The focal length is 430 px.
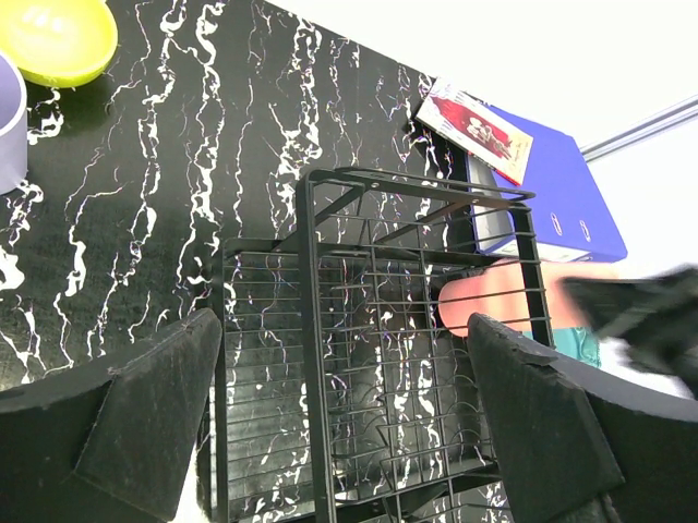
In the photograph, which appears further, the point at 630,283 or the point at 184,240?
the point at 184,240

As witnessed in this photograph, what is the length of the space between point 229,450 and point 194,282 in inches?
6.93

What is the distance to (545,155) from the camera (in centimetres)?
77.5

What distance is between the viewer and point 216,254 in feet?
1.523

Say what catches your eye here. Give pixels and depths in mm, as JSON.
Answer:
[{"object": "yellow bowl", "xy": [55, 37], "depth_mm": 407}, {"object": "lavender cup", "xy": [9, 125], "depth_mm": 285}]

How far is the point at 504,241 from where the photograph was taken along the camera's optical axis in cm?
63.1

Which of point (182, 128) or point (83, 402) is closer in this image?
point (83, 402)

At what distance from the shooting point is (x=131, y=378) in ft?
0.285

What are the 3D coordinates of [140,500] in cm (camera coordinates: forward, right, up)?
(9.1, -4.6, -5.1)

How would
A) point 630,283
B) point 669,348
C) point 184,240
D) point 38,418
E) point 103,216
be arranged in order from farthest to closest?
point 184,240
point 103,216
point 630,283
point 669,348
point 38,418

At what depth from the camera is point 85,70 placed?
38.2 cm

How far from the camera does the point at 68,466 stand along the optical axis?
0.222 feet

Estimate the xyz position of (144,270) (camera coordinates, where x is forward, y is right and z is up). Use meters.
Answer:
(0.425, -0.207, -0.005)

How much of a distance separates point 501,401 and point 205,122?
475mm

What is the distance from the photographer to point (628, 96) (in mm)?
758

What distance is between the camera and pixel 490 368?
12.8cm

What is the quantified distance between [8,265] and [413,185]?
0.358 meters

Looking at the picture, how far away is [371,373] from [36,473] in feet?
1.600
